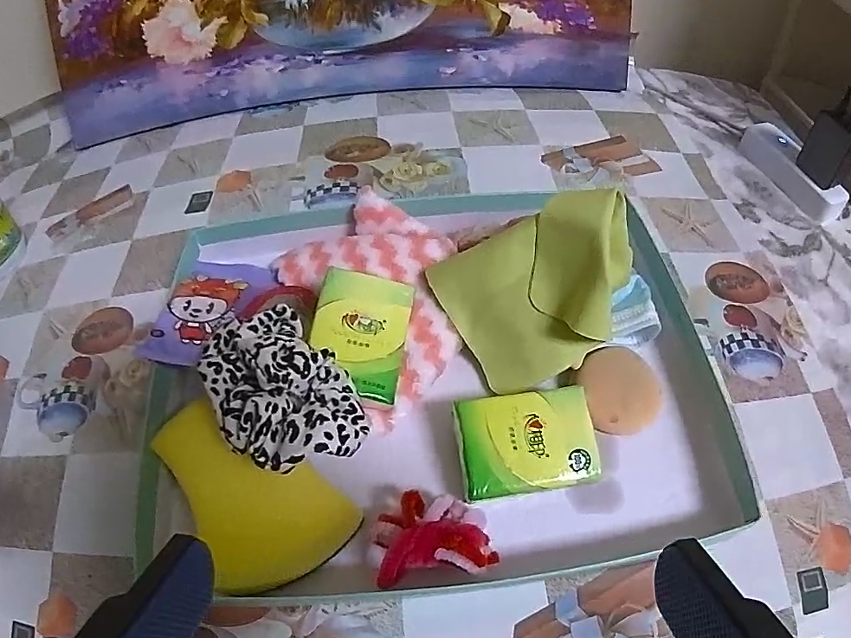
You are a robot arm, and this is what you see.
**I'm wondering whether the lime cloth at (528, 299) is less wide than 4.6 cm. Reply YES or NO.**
NO

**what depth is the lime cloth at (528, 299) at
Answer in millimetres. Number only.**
259

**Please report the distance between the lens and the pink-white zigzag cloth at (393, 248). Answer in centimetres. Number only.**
29.3

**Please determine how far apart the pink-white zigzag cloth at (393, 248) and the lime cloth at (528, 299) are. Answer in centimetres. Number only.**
8.5

